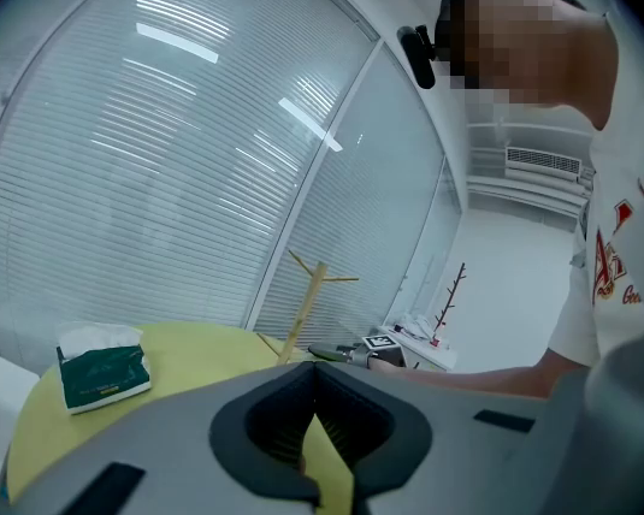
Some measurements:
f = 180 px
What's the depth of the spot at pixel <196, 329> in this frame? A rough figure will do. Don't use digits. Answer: Forty-six centimetres.
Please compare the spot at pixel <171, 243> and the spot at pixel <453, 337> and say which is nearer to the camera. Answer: The spot at pixel <171, 243>.
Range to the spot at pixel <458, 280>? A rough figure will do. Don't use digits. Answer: One hundred ninety centimetres.
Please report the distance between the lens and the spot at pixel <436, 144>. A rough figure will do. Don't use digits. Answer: One hundred twenty-five centimetres.
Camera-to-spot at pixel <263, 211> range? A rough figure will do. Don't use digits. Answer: Sixty-one centimetres.
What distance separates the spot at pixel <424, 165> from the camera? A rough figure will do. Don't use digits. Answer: One hundred eighteen centimetres.
